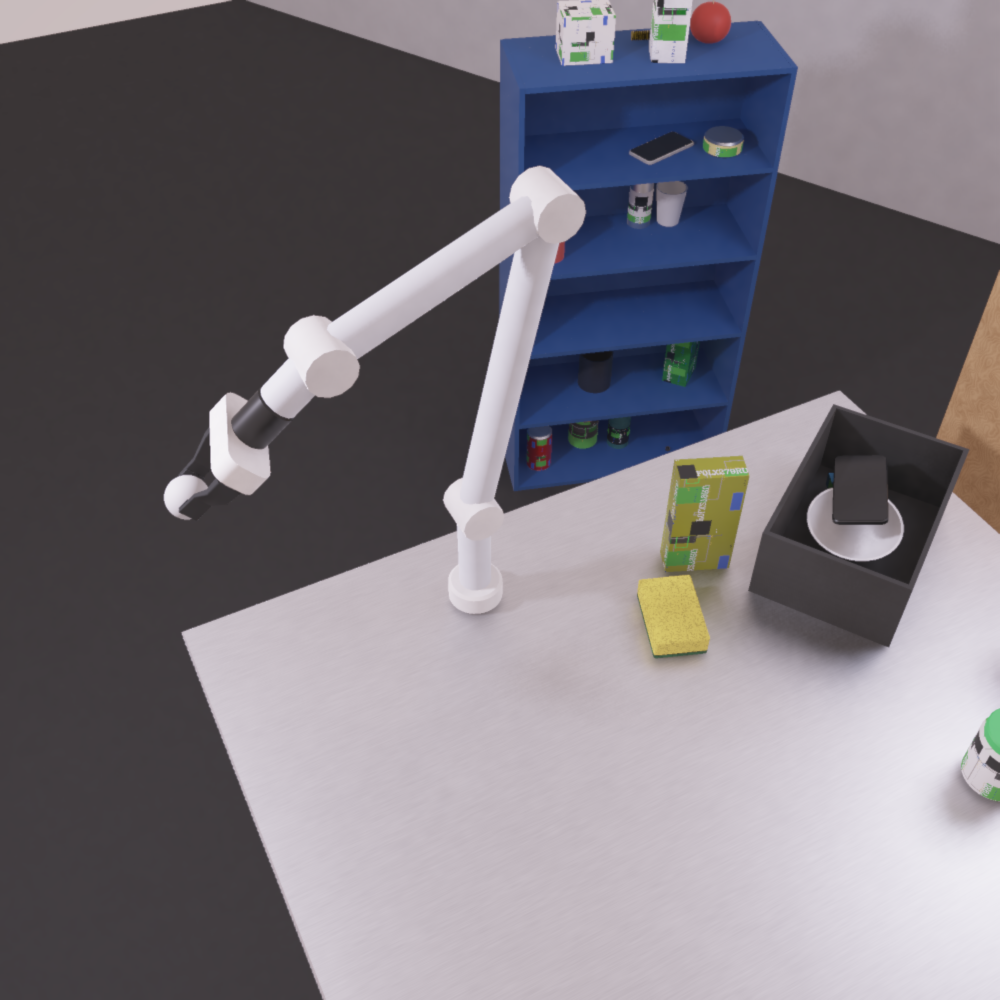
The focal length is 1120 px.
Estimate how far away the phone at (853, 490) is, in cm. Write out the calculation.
True size ≈ 7.2 cm
Edges: (833, 490), (887, 490)
Size in pixels = 887 - 833 = 54 px
Depth = focal length · true size / size in pixels = 1120 · 7.2 / 54 = 149.3 cm
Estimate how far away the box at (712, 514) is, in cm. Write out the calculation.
True size ≈ 10.2 cm
Edges: (667, 508), (739, 519)
Size in pixels = √((739 - 667)² + (519 - 508)²) = 73 px
Depth = focal length · true size / size in pixels = 1120 · 10.2 / 73 = 156.5 cm
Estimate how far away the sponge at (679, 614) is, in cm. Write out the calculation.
True size ≈ 8.0 cm
Edges: (644, 623), (700, 609)
Size in pixels = √((700 - 644)² + (623 - 609)²) = 58 px
Depth = focal length · true size / size in pixels = 1120 · 8.0 / 58 = 154.5 cm
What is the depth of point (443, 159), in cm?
420.1
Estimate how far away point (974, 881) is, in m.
1.272
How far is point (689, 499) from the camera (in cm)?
148.9
